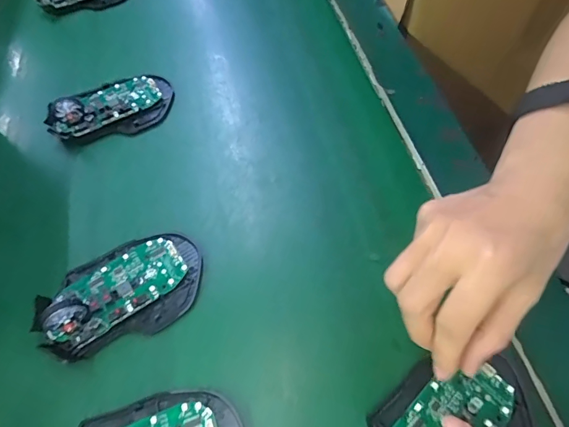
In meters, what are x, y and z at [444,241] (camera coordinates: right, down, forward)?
(0.086, 0.015, 0.209)

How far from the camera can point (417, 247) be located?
22.9cm

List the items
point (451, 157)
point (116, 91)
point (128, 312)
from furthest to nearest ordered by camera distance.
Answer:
1. point (116, 91)
2. point (451, 157)
3. point (128, 312)

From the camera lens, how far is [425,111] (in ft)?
1.193

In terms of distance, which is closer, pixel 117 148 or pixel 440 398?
pixel 440 398

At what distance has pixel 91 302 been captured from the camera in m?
0.273

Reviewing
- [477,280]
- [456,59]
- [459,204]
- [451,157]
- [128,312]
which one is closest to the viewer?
[477,280]

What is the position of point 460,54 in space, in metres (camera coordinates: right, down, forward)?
(0.248, -0.223, 0.552)

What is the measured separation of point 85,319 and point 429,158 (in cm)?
29.7

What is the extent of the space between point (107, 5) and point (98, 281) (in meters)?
0.383

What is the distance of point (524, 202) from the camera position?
8.70 inches

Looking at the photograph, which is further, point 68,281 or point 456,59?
point 456,59

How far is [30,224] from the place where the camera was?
1.177 feet

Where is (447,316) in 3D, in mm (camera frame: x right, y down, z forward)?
(87, 55, 210)

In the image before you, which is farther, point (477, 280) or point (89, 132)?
point (89, 132)

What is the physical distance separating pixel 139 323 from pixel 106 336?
0.077 ft

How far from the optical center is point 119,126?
0.373 m

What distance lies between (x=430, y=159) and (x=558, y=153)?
107mm

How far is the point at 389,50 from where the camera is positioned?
0.414m

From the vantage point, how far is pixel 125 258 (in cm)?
29.4

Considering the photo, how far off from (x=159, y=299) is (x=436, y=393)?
0.634ft

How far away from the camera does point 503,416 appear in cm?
23.6

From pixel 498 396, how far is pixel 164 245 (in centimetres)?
24.6
